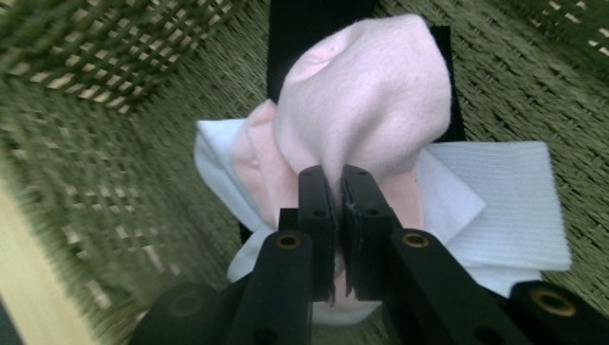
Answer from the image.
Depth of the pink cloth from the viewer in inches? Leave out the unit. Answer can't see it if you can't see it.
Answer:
4.4
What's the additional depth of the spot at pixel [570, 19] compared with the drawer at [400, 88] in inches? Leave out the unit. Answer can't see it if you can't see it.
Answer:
can't see it
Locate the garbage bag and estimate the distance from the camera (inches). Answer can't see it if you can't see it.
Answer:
can't see it
